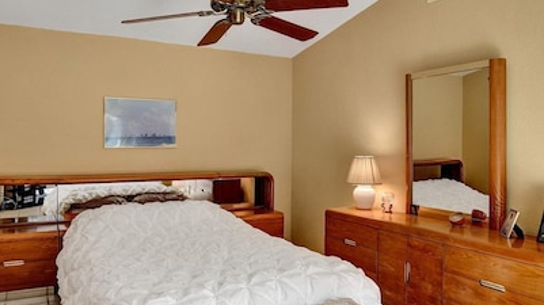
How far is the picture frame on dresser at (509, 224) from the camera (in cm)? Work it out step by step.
Opposite edges: (513, 208), (505, 238)
True span ~ 20.5 cm
Span in the image = sqrt((513 - 505)**2 + (238 - 208)**2) = 31 px
Focal length ~ 420 px
Distance = focal length * true span / span in the image = 420 * 20.5 / 31 = 277.7 cm
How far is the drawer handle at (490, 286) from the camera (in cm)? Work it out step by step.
Opposite edges: (478, 281), (506, 290)
True span ~ 18.1 cm
Span in the image = sqrt((506 - 478)**2 + (290 - 281)**2) = 29 px
Distance = focal length * true span / span in the image = 420 * 18.1 / 29 = 262.1 cm
